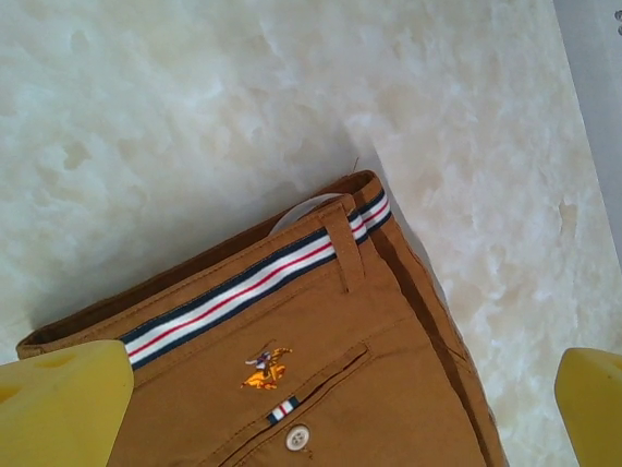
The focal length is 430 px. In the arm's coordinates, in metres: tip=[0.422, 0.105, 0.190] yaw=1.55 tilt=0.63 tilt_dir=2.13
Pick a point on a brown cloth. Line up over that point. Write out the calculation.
Brown cloth: pixel (301, 346)
Spot straight below the gripper: (183, 235)
Gap right in the picture ≈ 0.056 m
Gap up in the picture ≈ -0.065 m
Picture right, in the arm's axes = (cos(yaw), sin(yaw)) = (cos(1.55), sin(1.55)) = (0.021, 1.000)
Picture up, in the arm's axes = (-sin(yaw), cos(yaw)) = (-1.000, 0.021)
Move = gap right × picture right + gap up × picture up = 0.056 × (0.021, 1.000) + (-0.065) × (-1.000, 0.021) = (0.066, 0.055) m
Target = tip + move = (0.422, 0.105) + (0.066, 0.055) = (0.488, 0.160) m
Length of the move = √(0.066² + 0.055²) = 0.086 m
Already lined up (within 0.02 m)? 0.086 ≥ 0.02, so no
